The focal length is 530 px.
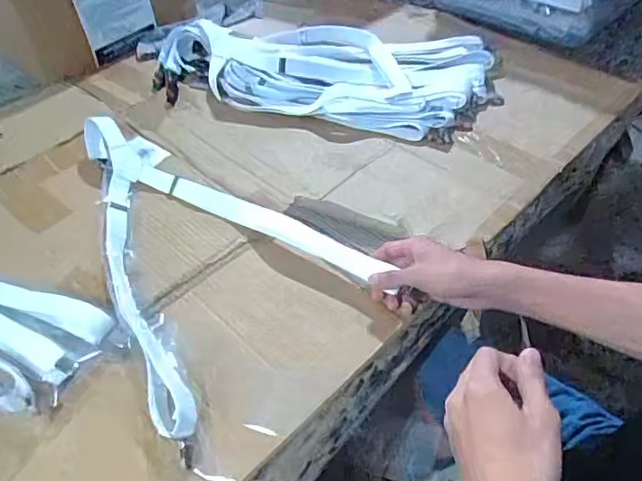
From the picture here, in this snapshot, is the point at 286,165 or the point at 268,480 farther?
the point at 286,165

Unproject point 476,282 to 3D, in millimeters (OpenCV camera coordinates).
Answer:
(146, 39, 496)

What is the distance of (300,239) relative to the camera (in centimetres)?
62.1

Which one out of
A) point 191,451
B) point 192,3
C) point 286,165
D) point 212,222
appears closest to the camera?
point 191,451

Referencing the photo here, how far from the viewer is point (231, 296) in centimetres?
58.3

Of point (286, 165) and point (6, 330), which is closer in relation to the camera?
point (6, 330)

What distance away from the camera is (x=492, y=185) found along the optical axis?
687 mm

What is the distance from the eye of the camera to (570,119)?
30.72 inches

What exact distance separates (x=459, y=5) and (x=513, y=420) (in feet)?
2.89

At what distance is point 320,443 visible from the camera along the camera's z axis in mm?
499

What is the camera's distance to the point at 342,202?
0.67 meters

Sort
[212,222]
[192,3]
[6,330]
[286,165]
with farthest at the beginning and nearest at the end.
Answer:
[192,3], [286,165], [212,222], [6,330]

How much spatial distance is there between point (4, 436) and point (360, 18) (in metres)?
0.93

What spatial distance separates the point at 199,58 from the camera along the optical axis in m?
0.90

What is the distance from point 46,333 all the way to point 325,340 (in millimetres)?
292

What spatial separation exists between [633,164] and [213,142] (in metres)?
1.56

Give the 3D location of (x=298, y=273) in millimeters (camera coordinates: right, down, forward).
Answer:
(-25, 38, 610)

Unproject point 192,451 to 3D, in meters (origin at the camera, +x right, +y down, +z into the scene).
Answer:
(-0.112, 0.183, 0.461)

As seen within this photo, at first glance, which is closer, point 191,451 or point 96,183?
point 191,451

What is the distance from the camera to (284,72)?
0.82 meters

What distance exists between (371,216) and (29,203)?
0.46 metres

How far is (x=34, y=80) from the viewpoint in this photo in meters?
0.95

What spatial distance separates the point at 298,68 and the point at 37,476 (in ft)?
2.05
